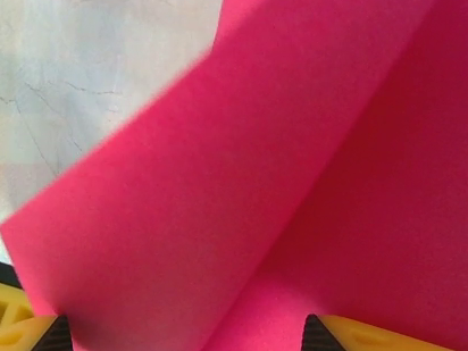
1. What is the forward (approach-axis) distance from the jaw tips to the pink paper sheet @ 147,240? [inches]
0.3 in
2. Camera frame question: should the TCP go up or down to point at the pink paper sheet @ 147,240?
up
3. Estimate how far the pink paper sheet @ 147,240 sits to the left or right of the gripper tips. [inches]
0.3 in to the left
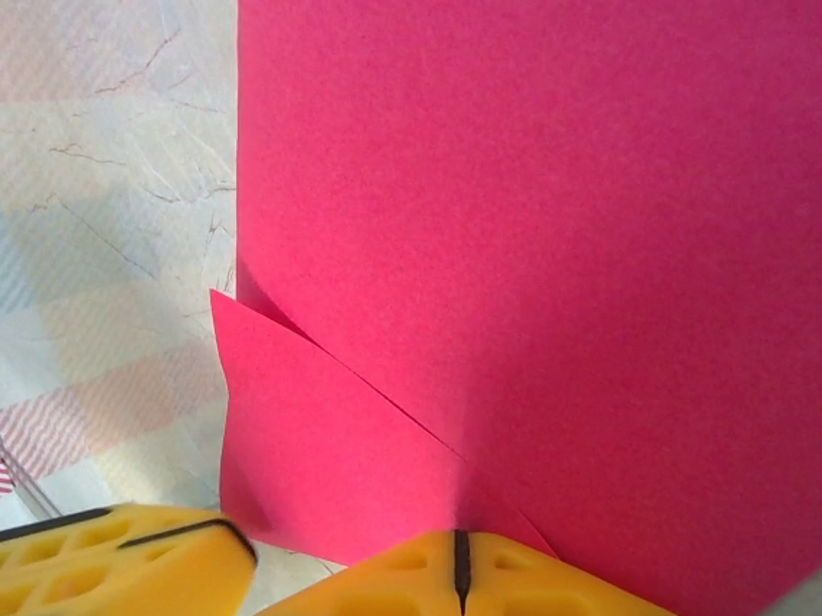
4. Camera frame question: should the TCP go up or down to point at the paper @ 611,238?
up
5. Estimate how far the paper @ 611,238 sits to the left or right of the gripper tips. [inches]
0.6 in to the right
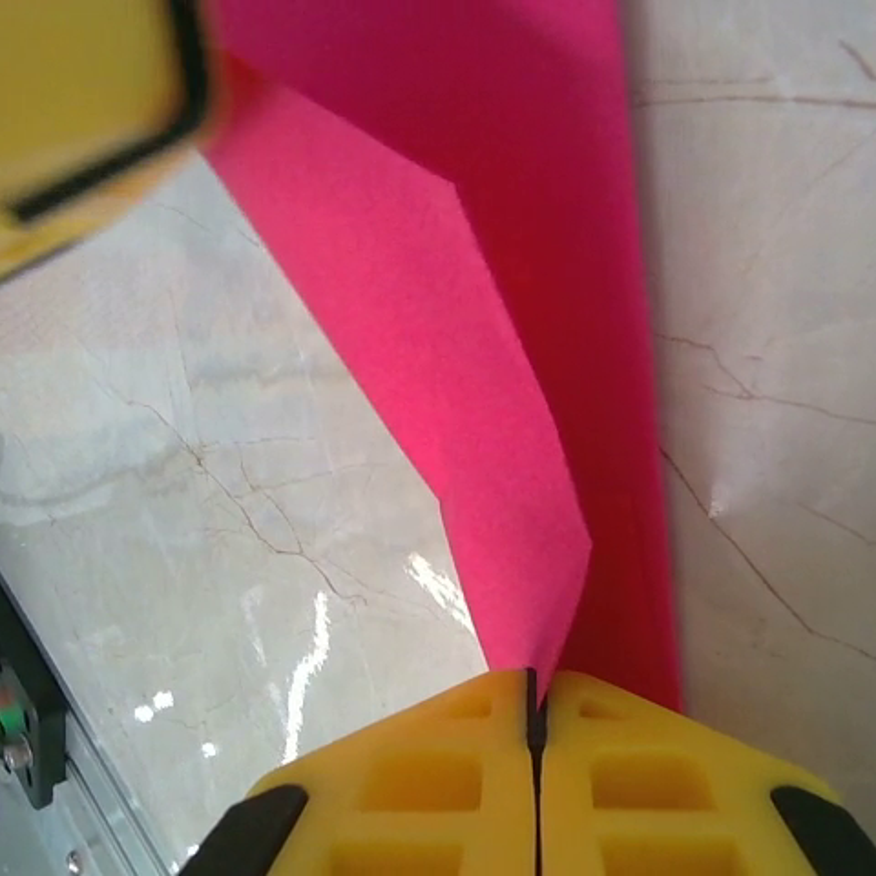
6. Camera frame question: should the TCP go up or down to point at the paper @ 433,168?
up
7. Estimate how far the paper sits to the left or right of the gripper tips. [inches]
0.5 in to the left
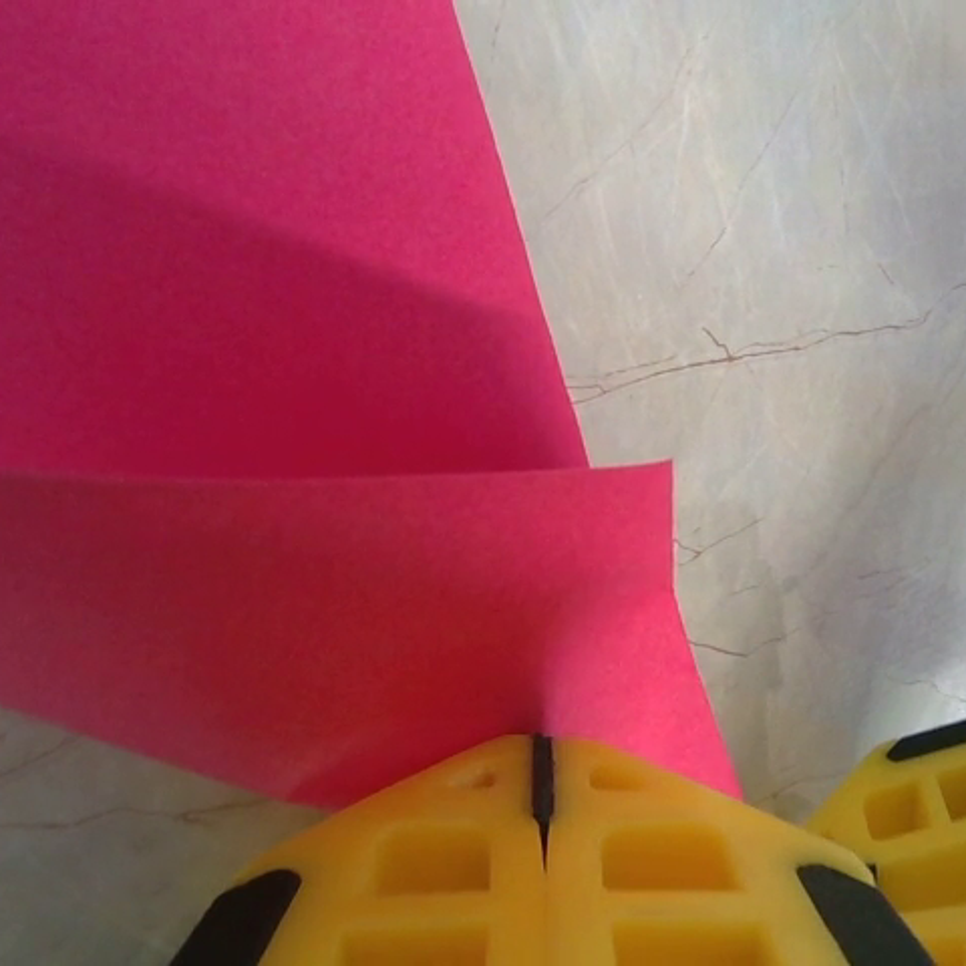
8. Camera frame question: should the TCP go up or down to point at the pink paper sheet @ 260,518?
up
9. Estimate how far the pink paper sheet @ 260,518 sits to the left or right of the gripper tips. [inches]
1.0 in to the left
